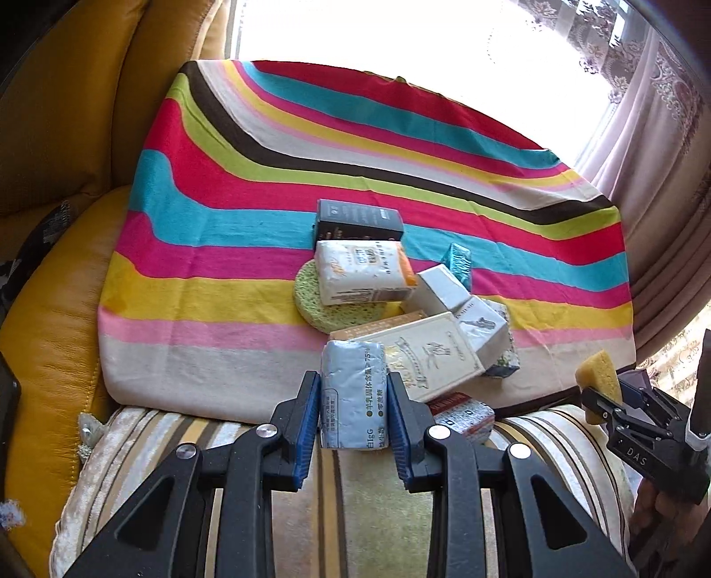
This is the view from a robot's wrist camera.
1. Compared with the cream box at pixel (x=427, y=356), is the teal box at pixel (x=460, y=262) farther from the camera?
yes
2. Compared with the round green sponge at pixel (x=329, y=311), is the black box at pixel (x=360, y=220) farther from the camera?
yes
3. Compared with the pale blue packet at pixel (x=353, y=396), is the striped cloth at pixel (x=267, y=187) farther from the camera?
yes
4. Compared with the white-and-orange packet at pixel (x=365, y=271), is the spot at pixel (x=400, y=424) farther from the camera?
no
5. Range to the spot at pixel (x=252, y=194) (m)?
0.302 metres
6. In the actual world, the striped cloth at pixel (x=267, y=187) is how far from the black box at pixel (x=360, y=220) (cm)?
15.4 centimetres
